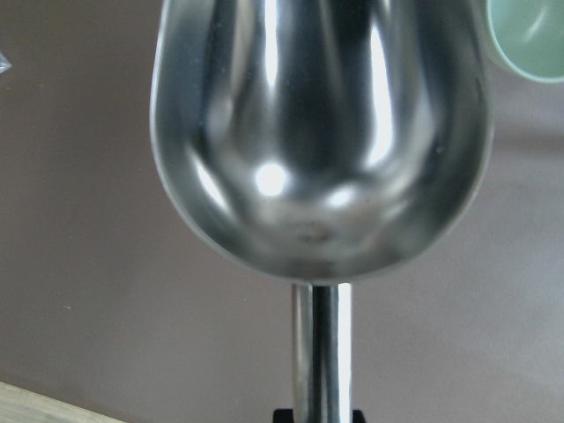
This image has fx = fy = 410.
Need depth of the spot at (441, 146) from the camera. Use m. About 0.134 m.
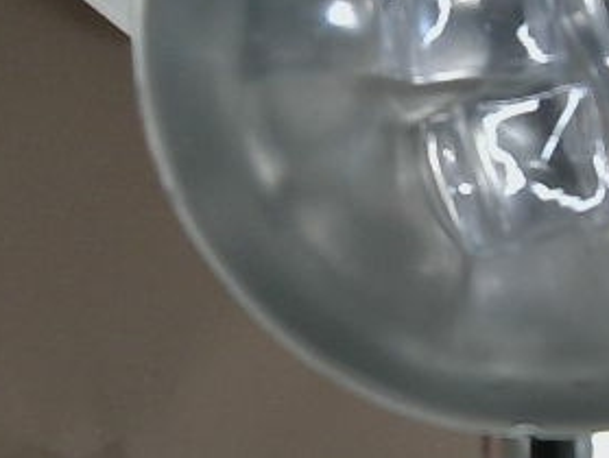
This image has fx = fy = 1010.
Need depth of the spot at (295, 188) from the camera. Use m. About 0.120 m.
